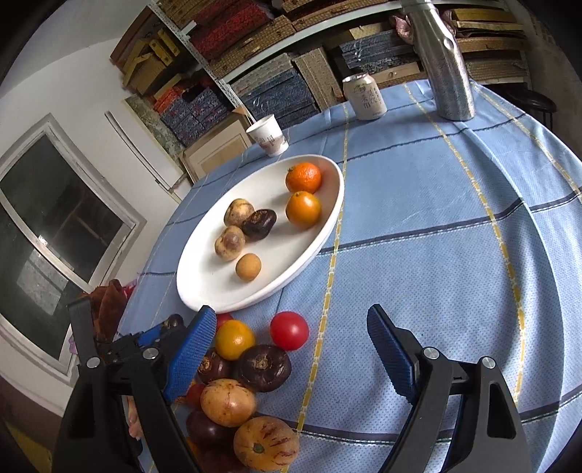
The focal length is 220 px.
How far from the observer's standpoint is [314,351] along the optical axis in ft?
0.53

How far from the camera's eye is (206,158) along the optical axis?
1.37m

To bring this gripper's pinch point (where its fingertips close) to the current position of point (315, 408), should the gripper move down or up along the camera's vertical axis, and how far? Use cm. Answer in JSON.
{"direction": "down", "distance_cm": 7.9}

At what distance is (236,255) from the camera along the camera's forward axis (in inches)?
10.67

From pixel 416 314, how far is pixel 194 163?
5.373 ft

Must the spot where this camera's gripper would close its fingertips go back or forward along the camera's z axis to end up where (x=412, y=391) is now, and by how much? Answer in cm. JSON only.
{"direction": "back", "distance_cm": 7.1}

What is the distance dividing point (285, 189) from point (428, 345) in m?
0.28

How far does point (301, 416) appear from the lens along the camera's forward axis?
131 mm

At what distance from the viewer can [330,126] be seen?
43.4cm

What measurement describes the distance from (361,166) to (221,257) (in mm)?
219

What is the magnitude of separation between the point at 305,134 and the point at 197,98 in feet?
4.07

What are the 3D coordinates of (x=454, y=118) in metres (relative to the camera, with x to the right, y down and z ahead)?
(0.250, -0.200, 0.234)

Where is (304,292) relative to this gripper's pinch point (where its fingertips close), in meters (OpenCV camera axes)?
(0.010, 0.004, 0.075)

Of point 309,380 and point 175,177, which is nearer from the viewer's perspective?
point 309,380

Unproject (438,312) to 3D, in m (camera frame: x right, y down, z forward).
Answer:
(0.102, 0.045, 0.128)

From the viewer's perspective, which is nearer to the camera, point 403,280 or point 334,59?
point 403,280

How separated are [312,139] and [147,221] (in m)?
1.29

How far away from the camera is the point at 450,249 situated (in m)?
0.15

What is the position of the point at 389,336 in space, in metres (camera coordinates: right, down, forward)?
(0.041, 0.038, 0.084)

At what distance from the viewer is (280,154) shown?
0.47 metres

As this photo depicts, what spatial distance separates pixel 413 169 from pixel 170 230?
571 millimetres

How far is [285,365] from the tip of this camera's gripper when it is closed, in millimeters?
56

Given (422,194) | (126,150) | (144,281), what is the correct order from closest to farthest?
1. (422,194)
2. (144,281)
3. (126,150)

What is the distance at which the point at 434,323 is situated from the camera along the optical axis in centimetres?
12.6

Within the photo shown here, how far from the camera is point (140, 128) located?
116.5cm

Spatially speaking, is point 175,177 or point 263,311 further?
point 175,177

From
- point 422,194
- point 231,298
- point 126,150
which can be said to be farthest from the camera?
point 126,150
